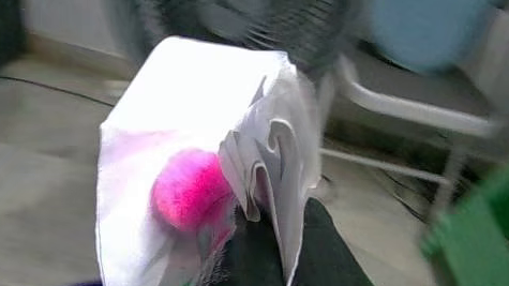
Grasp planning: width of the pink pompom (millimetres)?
21
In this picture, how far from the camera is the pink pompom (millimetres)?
112
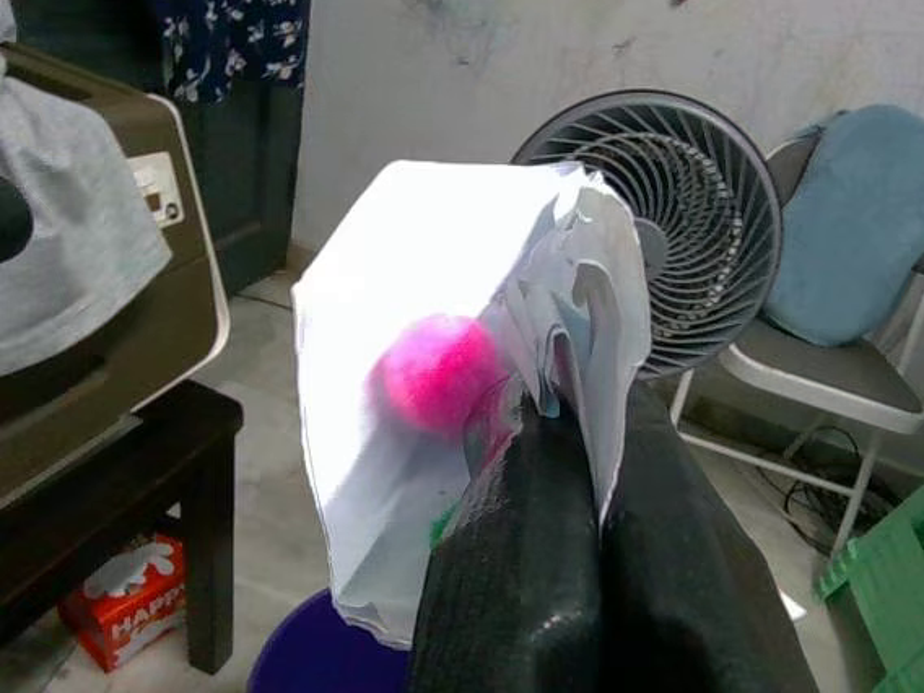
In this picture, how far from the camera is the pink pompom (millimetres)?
115
